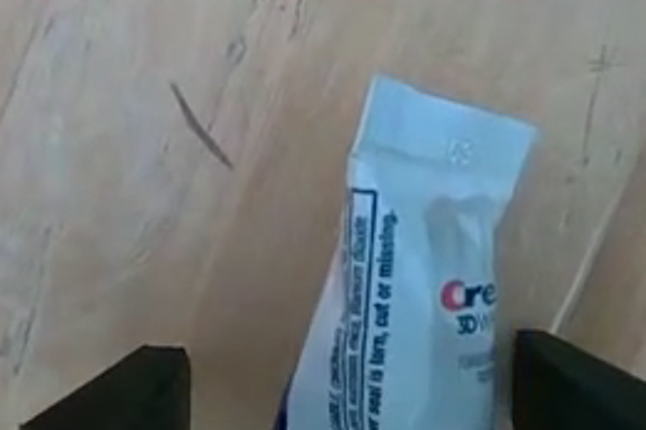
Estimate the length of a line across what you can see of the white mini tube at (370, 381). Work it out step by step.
True span ≈ 2.3 cm
Edges: (298, 364), (493, 411)
Span in the image = √((493 − 298)² + (411 − 364)²) = 201 px
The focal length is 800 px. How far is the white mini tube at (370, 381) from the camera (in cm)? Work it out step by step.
Distance = focal length × true span ÷ span in the image = 800 × 2.3 ÷ 201 = 9.2 cm
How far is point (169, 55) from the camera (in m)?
0.098
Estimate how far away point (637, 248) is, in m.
0.097
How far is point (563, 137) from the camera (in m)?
0.095
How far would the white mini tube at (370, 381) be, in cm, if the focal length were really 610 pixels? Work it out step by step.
Distance = focal length × true span ÷ span in the image = 610 × 2.3 ÷ 201 = 7.0 cm
